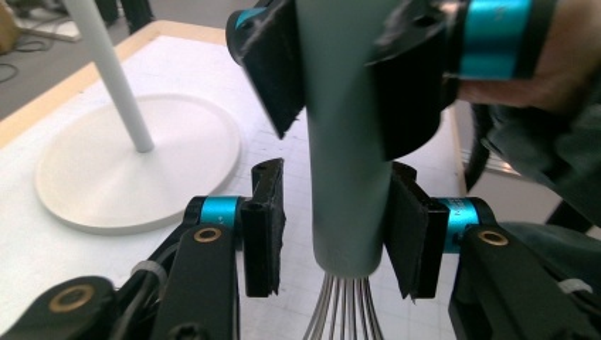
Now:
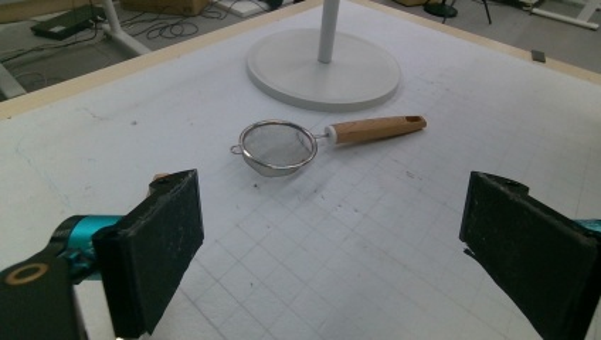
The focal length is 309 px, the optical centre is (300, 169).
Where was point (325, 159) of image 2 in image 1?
hidden
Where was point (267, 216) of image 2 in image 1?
out of view
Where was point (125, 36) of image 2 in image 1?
out of view
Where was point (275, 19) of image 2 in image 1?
[75, 90]
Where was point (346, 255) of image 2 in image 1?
out of view
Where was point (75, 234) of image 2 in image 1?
on the gripper
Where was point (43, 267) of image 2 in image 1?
on the gripper
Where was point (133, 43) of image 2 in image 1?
out of view
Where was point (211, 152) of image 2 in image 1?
out of view
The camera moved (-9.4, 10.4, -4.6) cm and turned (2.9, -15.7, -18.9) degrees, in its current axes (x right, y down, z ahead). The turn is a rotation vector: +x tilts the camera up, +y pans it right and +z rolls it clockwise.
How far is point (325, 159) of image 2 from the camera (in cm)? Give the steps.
Match in image 1: hidden, so can't triangulate
Depth ≈ 30.2 cm
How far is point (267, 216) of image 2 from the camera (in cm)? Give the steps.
Match in image 1: out of view, so can't triangulate
Depth ≈ 25.1 cm
